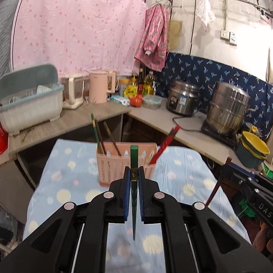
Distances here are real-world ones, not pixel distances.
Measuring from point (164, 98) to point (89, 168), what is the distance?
1.17m

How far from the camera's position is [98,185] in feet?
1.39

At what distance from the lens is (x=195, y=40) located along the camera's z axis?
37.01 inches

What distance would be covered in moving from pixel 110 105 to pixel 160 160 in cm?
57.3

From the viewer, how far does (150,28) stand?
91.3 centimetres

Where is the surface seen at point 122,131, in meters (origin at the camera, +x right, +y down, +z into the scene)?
(-0.125, -0.047, 1.137)

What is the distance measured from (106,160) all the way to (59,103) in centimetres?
48.4

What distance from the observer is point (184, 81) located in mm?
932

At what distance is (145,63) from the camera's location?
1158 mm

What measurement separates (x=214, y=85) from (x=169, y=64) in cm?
50.0

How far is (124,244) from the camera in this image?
261mm

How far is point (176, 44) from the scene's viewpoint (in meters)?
1.08

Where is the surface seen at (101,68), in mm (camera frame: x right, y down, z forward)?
(-295, -586, 975)

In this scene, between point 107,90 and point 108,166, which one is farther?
point 107,90

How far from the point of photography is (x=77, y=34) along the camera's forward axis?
63.4cm

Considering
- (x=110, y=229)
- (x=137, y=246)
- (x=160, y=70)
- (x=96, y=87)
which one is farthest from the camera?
(x=160, y=70)

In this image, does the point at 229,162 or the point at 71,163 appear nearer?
the point at 229,162
